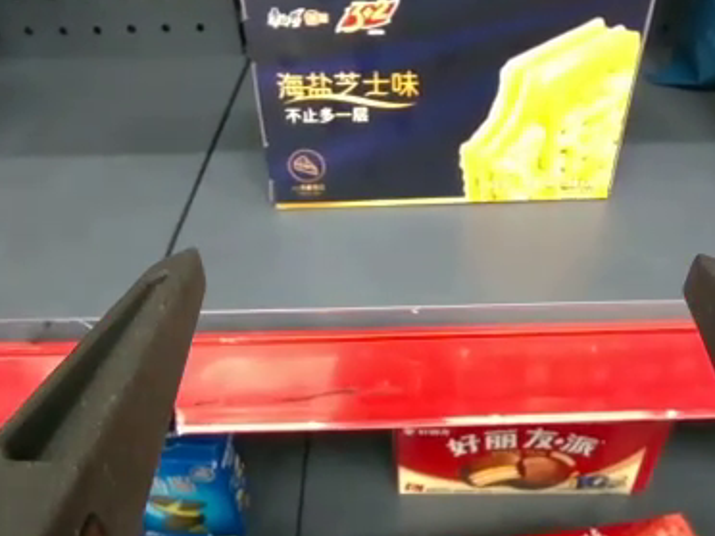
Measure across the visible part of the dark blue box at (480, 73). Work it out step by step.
Physical size ≈ 16.4 cm
Opposite edges: (255, 79), (639, 69)
Apparent size = √((639 − 255)² + (79 − 69)²) = 384 px
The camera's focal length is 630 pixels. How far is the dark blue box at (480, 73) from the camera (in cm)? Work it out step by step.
Depth = focal length × physical size ÷ apparent size = 630 × 16.4 ÷ 384 = 26.9 cm
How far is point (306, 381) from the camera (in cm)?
25.0
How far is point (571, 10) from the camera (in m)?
0.254
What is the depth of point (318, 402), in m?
0.253
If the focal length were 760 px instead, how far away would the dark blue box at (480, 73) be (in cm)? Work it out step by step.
Depth = focal length × physical size ÷ apparent size = 760 × 16.4 ÷ 384 = 32.5 cm
